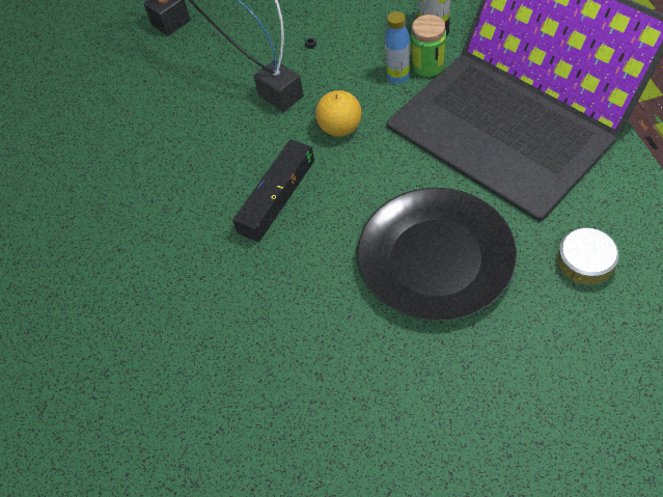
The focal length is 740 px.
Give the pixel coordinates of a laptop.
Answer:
(537, 93)

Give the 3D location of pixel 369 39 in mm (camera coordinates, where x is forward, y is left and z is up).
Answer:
(1434, -74, 404)

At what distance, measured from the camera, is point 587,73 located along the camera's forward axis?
4.037 feet

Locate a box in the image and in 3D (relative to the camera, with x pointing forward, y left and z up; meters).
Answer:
(274, 190), at (1.205, 0.093, 0.094)

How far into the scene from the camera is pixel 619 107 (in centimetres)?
121.2

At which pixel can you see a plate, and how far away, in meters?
(437,253), 1.150 meters

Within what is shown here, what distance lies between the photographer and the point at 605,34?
3.918 feet

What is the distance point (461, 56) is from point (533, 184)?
0.32 m

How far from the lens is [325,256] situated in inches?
46.15

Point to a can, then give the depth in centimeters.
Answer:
(587,256), 108.5 centimeters

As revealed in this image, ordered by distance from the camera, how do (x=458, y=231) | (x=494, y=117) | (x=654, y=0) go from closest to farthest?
(x=458, y=231) → (x=494, y=117) → (x=654, y=0)

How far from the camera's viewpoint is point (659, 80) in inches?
93.94

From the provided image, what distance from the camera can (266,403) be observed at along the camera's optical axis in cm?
104.8

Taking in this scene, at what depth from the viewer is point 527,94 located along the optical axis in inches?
51.21

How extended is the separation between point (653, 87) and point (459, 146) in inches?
56.35

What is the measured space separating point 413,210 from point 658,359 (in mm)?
423

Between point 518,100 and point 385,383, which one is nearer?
point 385,383

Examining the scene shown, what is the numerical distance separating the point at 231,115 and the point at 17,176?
39.6 centimetres

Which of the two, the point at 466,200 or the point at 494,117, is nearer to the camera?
the point at 466,200

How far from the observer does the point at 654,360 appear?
1024mm

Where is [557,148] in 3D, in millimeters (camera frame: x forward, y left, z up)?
(1228, -377, 166)
